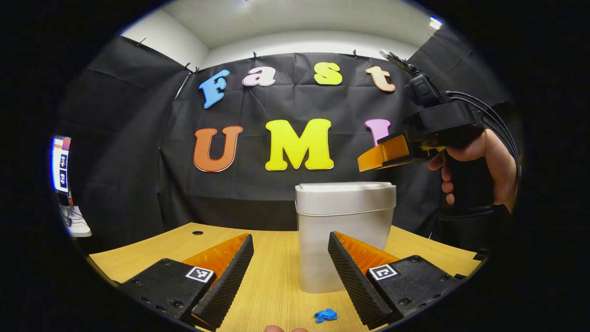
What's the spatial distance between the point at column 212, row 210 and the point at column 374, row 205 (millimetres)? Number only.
835
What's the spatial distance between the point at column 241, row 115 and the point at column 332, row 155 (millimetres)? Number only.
606
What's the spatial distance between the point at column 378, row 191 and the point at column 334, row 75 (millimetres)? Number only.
1059
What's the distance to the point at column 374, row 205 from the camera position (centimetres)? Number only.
24.2
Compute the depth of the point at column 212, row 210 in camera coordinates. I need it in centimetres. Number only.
77.7
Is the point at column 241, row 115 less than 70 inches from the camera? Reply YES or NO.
YES.
